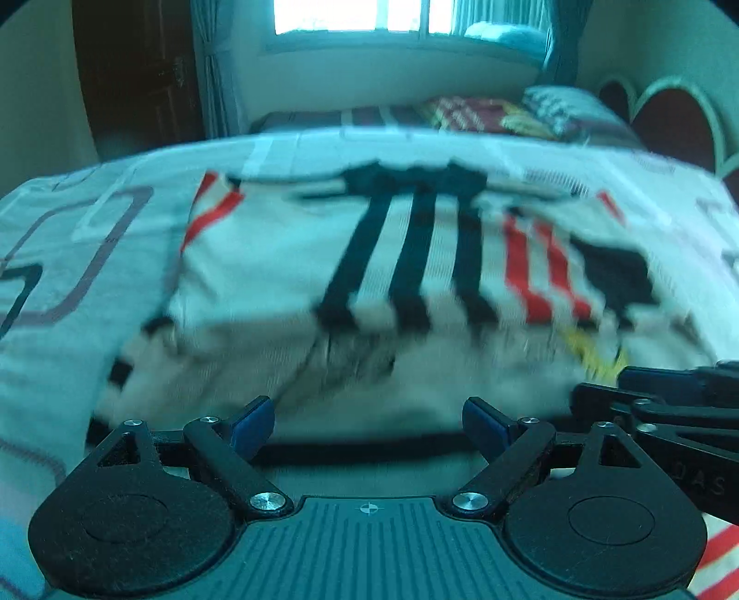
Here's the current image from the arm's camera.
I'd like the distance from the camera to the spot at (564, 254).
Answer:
24.0 cm
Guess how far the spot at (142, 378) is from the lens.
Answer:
16.5 cm
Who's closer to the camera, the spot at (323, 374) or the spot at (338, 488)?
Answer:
The spot at (338, 488)
